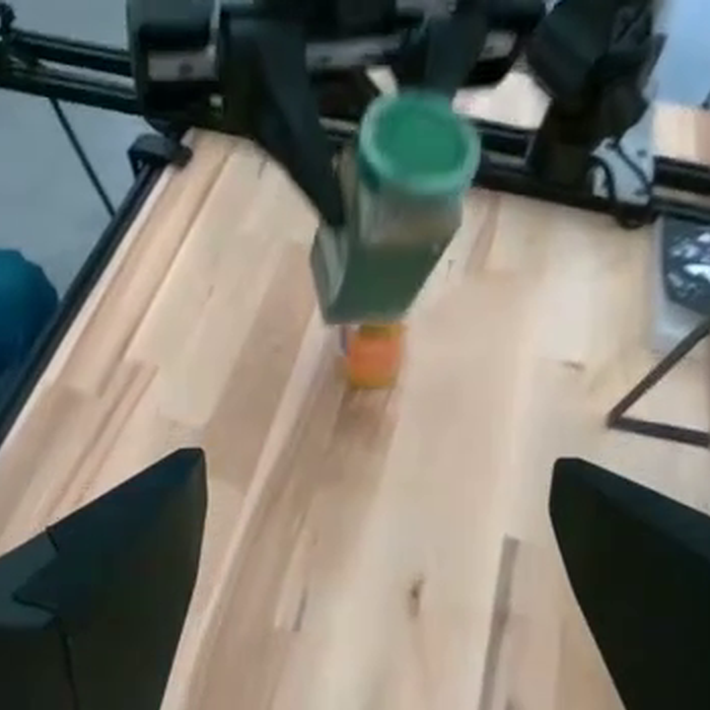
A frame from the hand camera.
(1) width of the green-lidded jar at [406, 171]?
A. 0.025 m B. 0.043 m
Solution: B
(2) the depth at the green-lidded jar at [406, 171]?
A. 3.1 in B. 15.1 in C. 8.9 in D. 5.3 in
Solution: C
